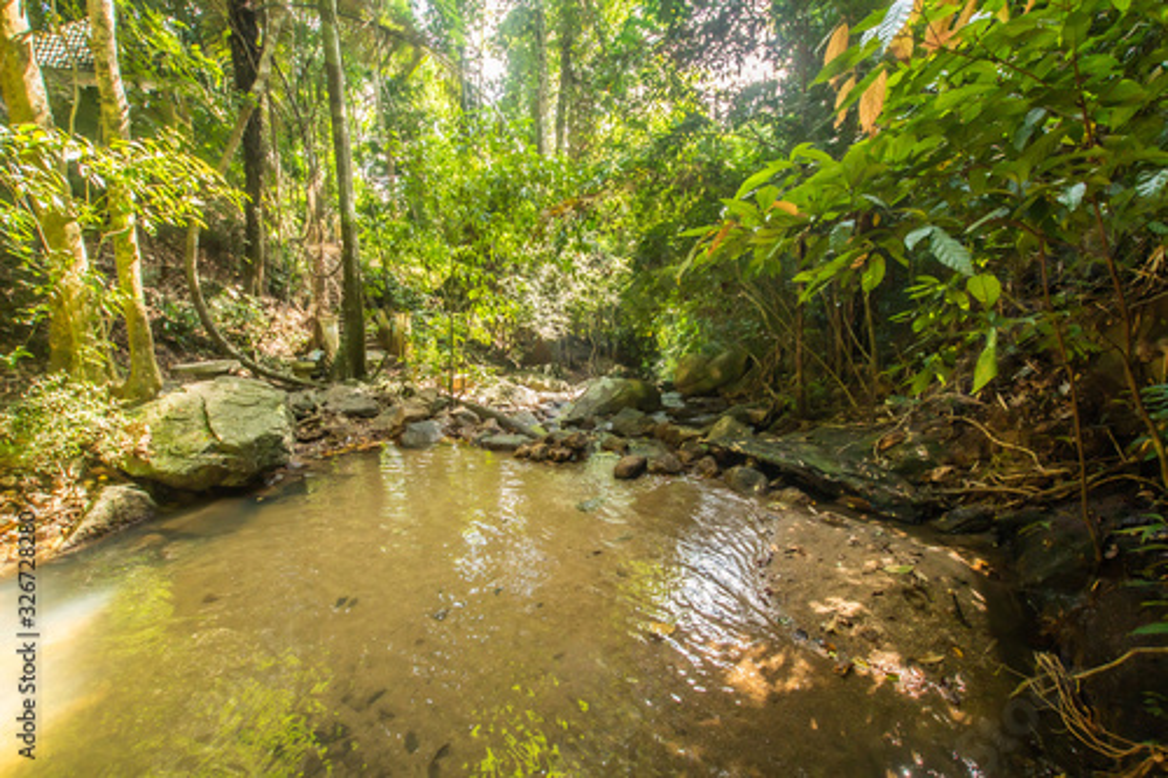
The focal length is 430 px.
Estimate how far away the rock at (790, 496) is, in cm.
379.9
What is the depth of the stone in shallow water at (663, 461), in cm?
474.6
